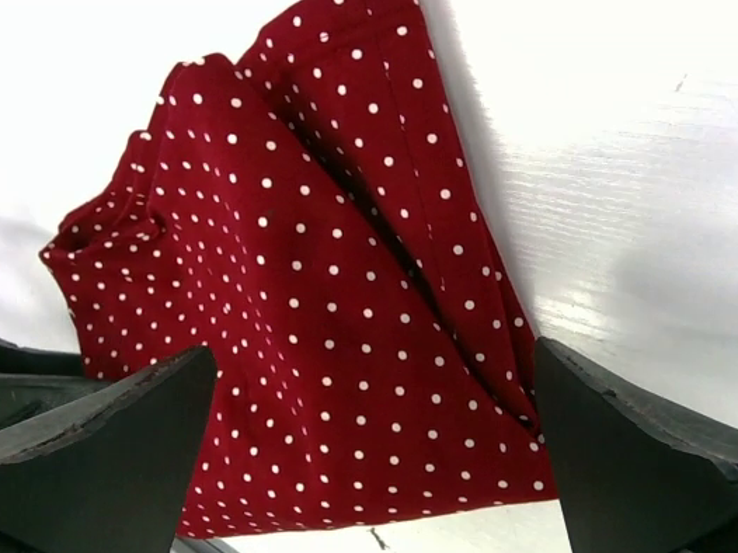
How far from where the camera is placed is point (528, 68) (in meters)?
0.173

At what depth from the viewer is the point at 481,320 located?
0.182m

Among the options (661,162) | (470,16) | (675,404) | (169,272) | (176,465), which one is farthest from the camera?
(169,272)

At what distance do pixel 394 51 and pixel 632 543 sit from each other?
0.148 meters

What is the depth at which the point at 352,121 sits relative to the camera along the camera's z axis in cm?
18.4

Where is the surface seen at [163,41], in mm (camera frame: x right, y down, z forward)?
(-98, -112, 269)

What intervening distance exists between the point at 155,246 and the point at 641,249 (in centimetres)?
20.2

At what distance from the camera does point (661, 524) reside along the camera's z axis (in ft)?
0.254

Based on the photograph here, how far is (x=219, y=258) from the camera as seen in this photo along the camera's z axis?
0.223 m

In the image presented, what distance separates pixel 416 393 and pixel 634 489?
110 mm

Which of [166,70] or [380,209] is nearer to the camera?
[380,209]

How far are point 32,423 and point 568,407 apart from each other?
0.339 feet

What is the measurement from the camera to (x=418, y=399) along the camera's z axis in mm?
193

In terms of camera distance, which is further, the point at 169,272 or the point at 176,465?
the point at 169,272

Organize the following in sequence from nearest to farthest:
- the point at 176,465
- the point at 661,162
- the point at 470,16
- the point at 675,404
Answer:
the point at 675,404, the point at 176,465, the point at 661,162, the point at 470,16

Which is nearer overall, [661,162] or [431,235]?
[661,162]

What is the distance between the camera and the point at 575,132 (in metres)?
0.169

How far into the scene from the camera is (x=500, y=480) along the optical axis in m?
0.188

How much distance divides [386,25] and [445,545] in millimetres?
207

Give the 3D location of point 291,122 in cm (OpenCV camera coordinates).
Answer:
(-2.7, -5.4, 19.8)

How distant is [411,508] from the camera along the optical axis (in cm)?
20.4

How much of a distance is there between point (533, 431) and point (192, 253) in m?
0.153

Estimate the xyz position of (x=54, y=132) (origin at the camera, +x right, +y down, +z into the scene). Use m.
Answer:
(-0.193, -0.088, 0.346)
